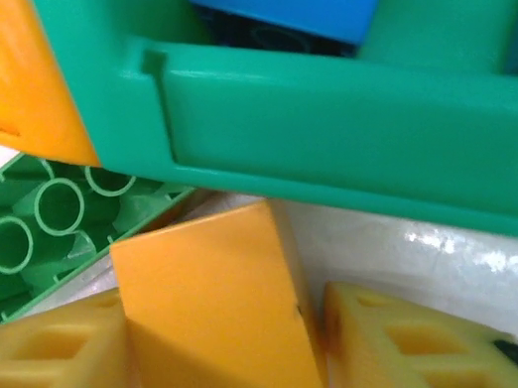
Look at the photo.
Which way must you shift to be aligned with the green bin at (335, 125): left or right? Right.
